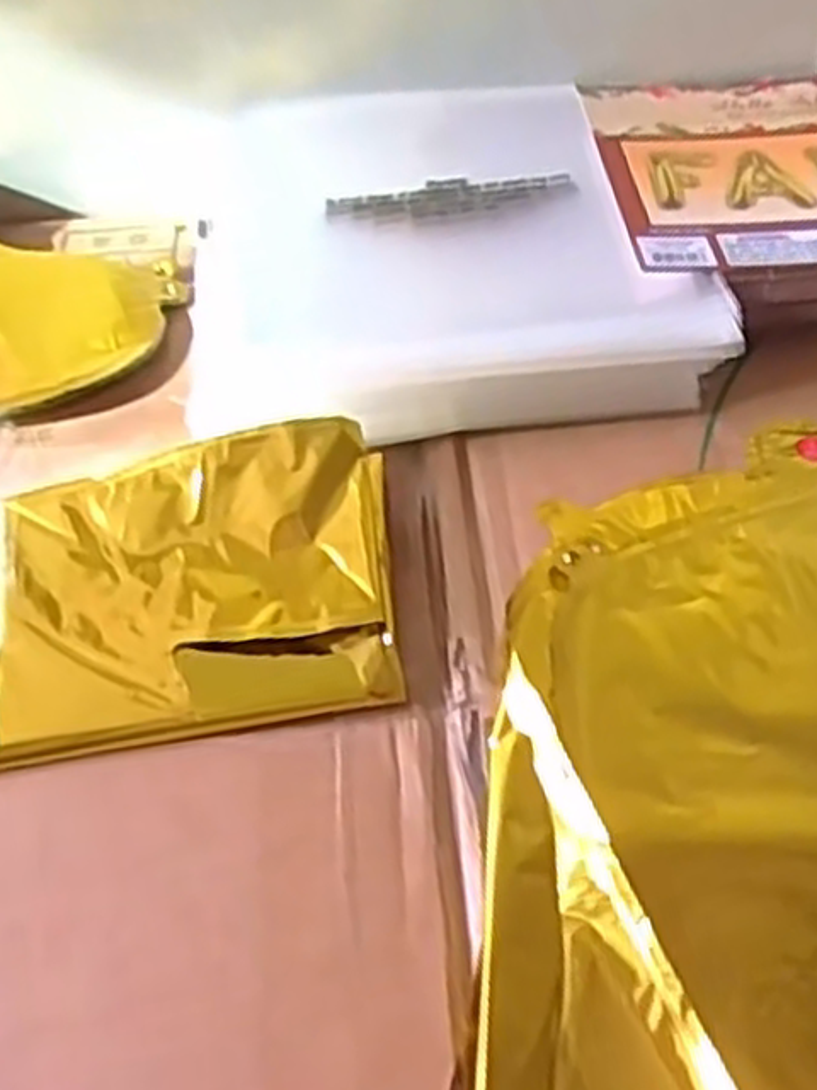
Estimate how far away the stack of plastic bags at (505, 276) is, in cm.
55.4
